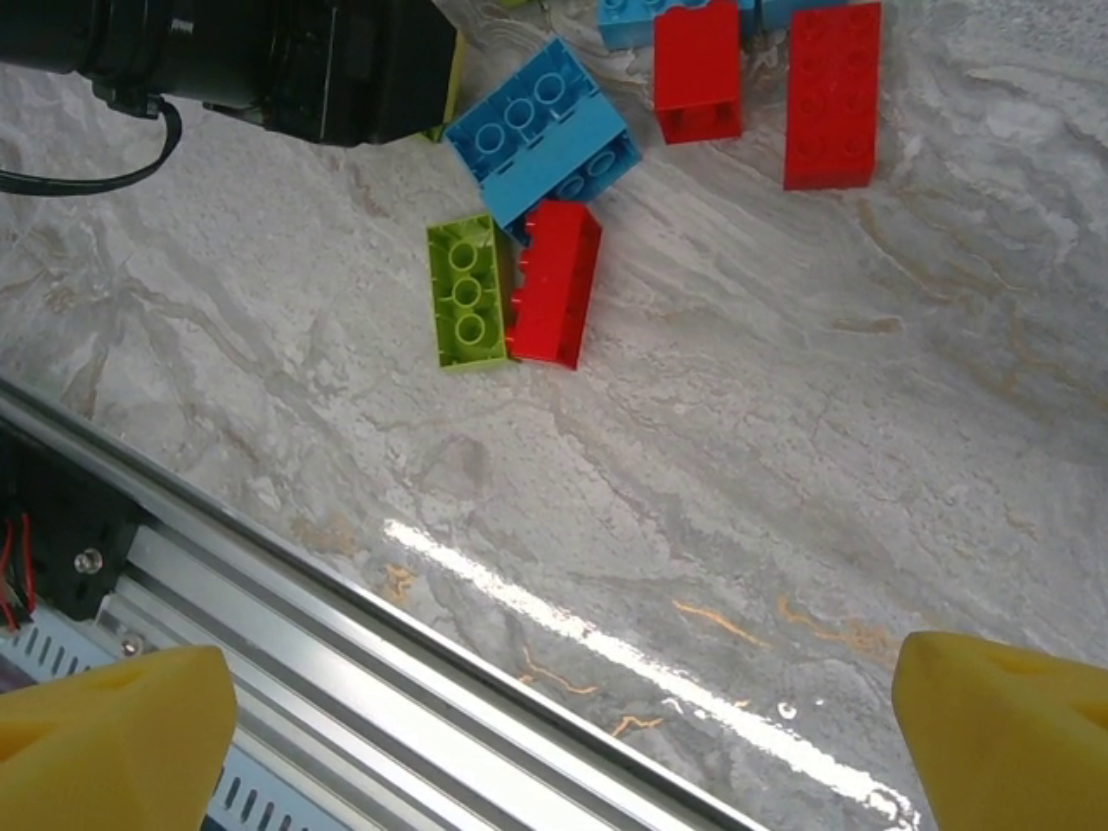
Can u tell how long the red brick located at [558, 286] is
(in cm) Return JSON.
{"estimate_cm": 6.4}
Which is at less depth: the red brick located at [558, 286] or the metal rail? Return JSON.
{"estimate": "red brick"}
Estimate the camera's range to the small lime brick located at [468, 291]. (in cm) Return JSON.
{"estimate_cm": 29.4}
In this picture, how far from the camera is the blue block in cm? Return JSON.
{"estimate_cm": 28.4}
